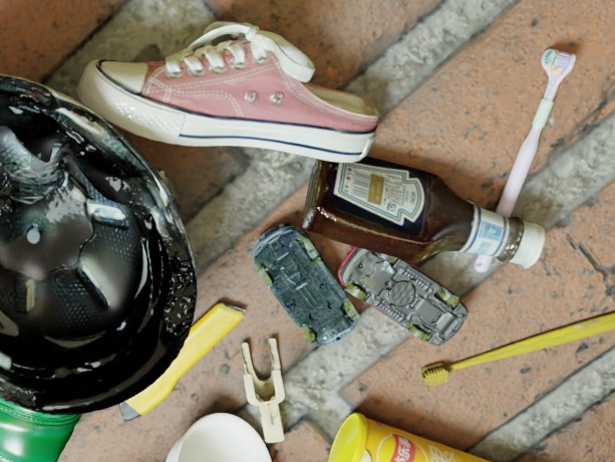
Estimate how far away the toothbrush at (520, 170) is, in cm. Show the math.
Edge pixels: (563, 50), (475, 266)
Actual span across the line of sight ≈ 19.5 cm
Span in the image = √((563 − 475)² + (266 − 50)²) = 233 px
Focal length ≈ 920 px
Distance = focal length × actual span ÷ span in the image = 920 × 19.5 ÷ 233 = 77.0 cm
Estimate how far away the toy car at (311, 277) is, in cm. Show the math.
Edge pixels: (267, 230), (340, 339)
Actual span across the line of sight ≈ 11.5 cm
Span in the image = √((340 − 267)² + (339 − 230)²) = 131 px
Distance = focal length × actual span ÷ span in the image = 920 × 11.5 ÷ 131 = 80.8 cm
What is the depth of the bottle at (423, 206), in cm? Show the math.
Edge pixels: (309, 183), (541, 253)
Actual span across the line of sight ≈ 20.1 cm
Span in the image = √((541 − 309)² + (253 − 183)²) = 242 px
Distance = focal length × actual span ÷ span in the image = 920 × 20.1 ÷ 242 = 76.4 cm
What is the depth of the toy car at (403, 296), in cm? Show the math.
Edge pixels: (346, 256), (459, 329)
Actual span across the line of sight ≈ 11.7 cm
Span in the image = √((459 − 346)² + (329 − 256)²) = 135 px
Distance = focal length × actual span ÷ span in the image = 920 × 11.7 ÷ 135 = 79.7 cm
